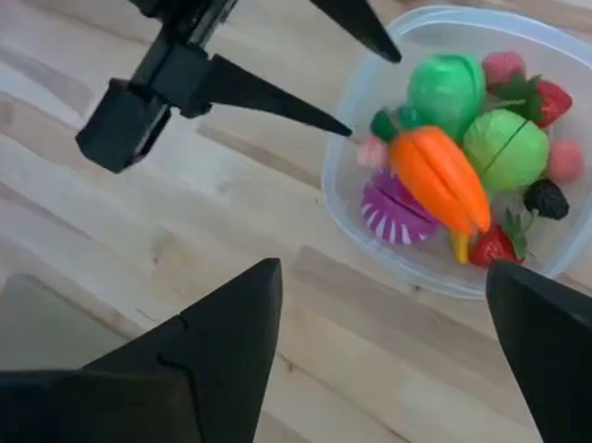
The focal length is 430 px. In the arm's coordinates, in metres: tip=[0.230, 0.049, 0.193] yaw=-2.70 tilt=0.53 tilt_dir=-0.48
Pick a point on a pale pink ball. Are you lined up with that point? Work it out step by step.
Pale pink ball: at (564, 167)
Spot straight below the gripper: (466, 248)
Gap right in the picture ≈ 0.061 m
Gap up in the picture ≈ 0.053 m
Picture right, in the arm's axes = (cos(yaw), sin(yaw)) = (cos(-2.70), sin(-2.70)) = (-0.904, -0.427)
Picture up, in the arm's axes = (-sin(yaw), cos(yaw)) = (0.427, -0.904)
Move = gap right · picture right + gap up · picture up = 0.061 · (-0.904, -0.427) + 0.053 · (0.427, -0.904) = (-0.033, -0.074) m
Goal = tip + move = (0.230, 0.049) + (-0.033, -0.074) = (0.197, -0.025) m
Length of the move = √((-0.033)² + (-0.074)²) = 0.081 m
Lined up (within 0.02 m)? 0.081 ≥ 0.02, so no
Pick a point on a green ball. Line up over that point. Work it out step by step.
Green ball: at (446, 87)
Spot straight below the gripper: (466, 248)
Gap right in the picture ≈ -0.008 m
Gap up in the picture ≈ 0.099 m
Picture right, in the arm's axes = (cos(yaw), sin(yaw)) = (cos(-2.70), sin(-2.70)) = (-0.904, -0.427)
Picture up, in the arm's axes = (-sin(yaw), cos(yaw)) = (0.427, -0.904)
Move = gap right · picture right + gap up · picture up = -0.008 · (-0.904, -0.427) + 0.099 · (0.427, -0.904) = (0.050, -0.086) m
Goal = tip + move = (0.230, 0.049) + (0.050, -0.086) = (0.280, -0.037) m
Length of the move = √(0.050² + (-0.086)²) = 0.099 m
Lined up before the move (within 0.02 m)? 0.099 ≥ 0.02, so no
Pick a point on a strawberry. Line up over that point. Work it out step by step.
Strawberry: at (503, 243)
Spot straight below the gripper: (466, 248)
Gap right in the picture ≈ 0.024 m
Gap up in the picture ≈ 0.003 m
Picture right, in the arm's axes = (cos(yaw), sin(yaw)) = (cos(-2.70), sin(-2.70)) = (-0.904, -0.427)
Picture up, in the arm's axes = (-sin(yaw), cos(yaw)) = (0.427, -0.904)
Move = gap right · picture right + gap up · picture up = 0.024 · (-0.904, -0.427) + 0.003 · (0.427, -0.904) = (-0.020, -0.013) m
Goal = tip + move = (0.230, 0.049) + (-0.020, -0.013) = (0.210, 0.036) m
Length of the move = √((-0.020)² + (-0.013)²) = 0.024 m
Lined up before the move (within 0.02 m)? 0.024 ≥ 0.02, so no
